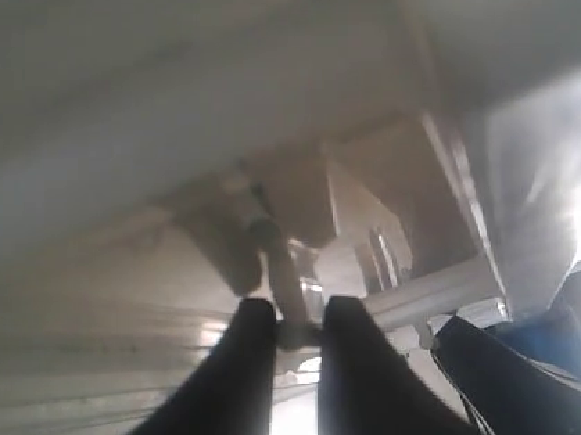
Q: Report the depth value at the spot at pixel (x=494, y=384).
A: Maybe 31.1 cm.
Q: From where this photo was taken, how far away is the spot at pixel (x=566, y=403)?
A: Roughly 30.9 cm from the viewpoint.
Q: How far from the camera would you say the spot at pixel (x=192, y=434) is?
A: Approximately 7.4 cm.
